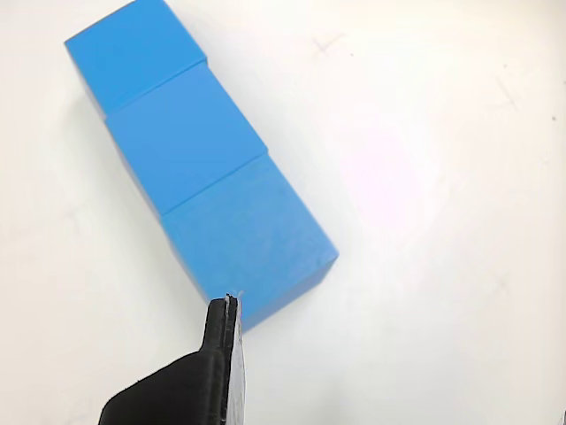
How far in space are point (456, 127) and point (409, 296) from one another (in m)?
0.092

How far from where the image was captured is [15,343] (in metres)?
0.254

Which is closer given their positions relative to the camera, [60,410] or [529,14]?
[60,410]

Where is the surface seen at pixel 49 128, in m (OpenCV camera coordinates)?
(-0.128, -0.044, 0.287)

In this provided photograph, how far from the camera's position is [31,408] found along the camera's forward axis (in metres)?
0.245

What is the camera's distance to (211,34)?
1.009 ft

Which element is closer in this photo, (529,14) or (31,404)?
(31,404)

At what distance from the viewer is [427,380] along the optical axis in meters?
0.264

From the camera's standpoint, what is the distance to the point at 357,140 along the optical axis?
29.7 centimetres

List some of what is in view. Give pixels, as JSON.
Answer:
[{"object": "blue cube", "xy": [252, 243]}, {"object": "longer blue block", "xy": [168, 115]}]

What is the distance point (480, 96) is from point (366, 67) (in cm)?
6.4

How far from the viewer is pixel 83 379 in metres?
0.253

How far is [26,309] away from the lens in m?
0.259

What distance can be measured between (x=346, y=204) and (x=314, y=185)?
17 mm

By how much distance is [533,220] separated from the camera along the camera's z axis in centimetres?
29.2

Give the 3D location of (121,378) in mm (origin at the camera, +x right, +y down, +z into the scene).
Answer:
(-80, 74, 255)

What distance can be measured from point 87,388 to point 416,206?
17.8cm
